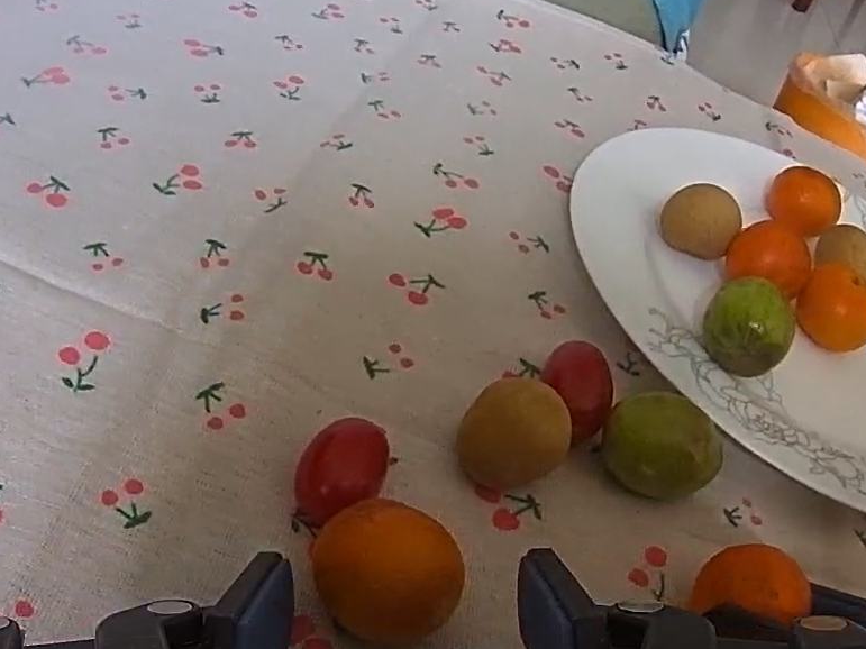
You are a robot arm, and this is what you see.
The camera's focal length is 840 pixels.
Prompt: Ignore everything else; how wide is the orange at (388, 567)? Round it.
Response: around 0.03 m

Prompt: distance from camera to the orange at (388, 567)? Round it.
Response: around 0.16 m

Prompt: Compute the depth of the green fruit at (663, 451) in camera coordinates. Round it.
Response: around 0.20 m

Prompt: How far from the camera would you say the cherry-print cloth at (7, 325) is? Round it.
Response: around 0.20 m

